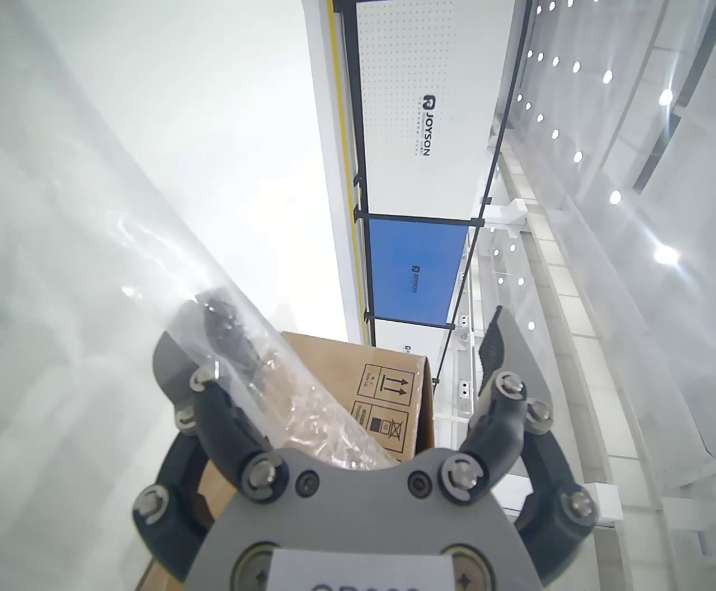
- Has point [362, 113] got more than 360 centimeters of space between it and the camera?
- no
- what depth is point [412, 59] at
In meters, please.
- 1.671 meters
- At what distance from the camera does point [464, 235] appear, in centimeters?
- 247.2 centimeters
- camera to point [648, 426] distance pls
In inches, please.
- 235.8 inches
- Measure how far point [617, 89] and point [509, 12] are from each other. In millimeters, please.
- 10136 millimeters
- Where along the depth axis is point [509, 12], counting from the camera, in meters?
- 1.385 meters
